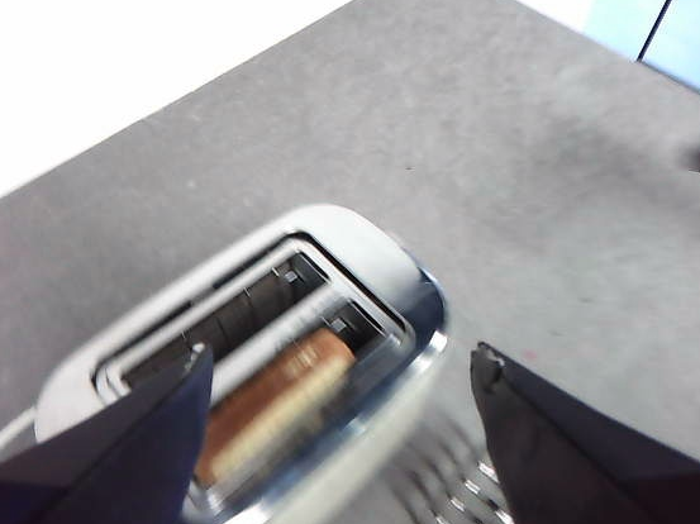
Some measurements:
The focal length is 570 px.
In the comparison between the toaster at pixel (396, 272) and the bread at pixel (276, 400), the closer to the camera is the bread.
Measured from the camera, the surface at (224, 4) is 27.9 inches away.
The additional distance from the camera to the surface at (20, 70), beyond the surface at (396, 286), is 7.6 inches.
